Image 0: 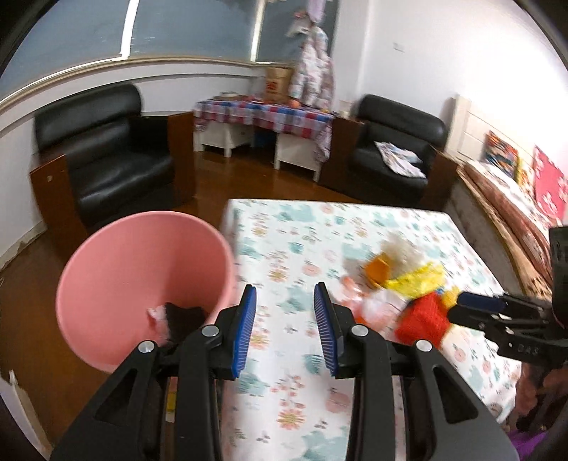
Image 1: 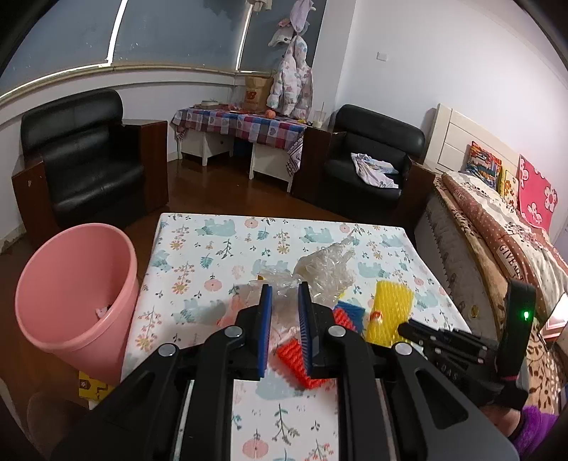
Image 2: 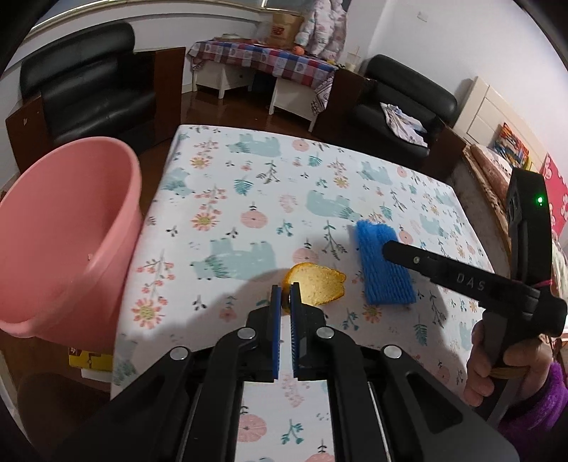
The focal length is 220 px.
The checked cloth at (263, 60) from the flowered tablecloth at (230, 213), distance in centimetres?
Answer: 157.1 centimeters.
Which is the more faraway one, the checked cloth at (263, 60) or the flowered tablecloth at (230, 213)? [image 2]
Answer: The checked cloth.
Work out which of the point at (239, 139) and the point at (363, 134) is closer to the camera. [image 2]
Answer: The point at (239, 139).
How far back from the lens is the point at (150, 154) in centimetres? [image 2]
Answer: 93.9 centimeters.
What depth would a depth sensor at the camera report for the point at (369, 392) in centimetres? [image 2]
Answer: 4.8 centimeters.
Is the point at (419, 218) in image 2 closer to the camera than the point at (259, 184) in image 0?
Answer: Yes.
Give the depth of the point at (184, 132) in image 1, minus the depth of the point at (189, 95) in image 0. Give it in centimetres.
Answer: 23.7 centimeters.
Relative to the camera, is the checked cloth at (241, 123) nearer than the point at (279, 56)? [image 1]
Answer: Yes.
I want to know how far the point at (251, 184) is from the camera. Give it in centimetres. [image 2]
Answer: 22.3 centimeters.
